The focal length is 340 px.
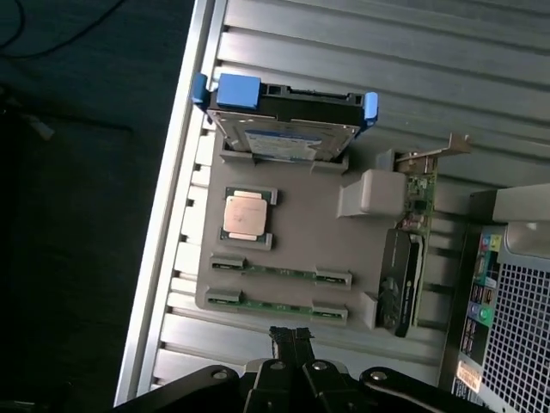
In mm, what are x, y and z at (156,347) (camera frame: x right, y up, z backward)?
(-129, -150, -370)

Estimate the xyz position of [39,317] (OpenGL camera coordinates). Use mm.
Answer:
(-873, -399, -1241)

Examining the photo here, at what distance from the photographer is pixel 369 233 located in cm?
36.1

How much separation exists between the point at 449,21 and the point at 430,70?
0.061m

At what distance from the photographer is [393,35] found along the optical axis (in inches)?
14.78

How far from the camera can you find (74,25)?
1.297 meters

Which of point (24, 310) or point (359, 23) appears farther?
point (24, 310)

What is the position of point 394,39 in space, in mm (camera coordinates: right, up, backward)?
(135, 191, -375)

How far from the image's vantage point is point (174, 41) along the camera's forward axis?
1272mm

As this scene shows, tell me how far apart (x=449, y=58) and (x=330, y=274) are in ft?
0.891

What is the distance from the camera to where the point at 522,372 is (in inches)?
10.30

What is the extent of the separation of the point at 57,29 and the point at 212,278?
1.441m

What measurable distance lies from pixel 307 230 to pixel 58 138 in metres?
1.281

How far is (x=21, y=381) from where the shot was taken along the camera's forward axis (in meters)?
1.236

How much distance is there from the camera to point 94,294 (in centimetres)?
123.5

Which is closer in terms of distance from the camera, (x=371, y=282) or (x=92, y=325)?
(x=371, y=282)

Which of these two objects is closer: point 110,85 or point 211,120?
point 211,120

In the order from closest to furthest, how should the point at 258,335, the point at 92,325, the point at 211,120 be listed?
the point at 211,120
the point at 258,335
the point at 92,325

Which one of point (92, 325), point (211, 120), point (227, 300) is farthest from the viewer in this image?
point (92, 325)

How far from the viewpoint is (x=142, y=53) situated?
1.275 m

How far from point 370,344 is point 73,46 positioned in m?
1.495

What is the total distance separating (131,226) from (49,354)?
1.840 ft

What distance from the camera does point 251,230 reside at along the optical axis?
1.150 ft
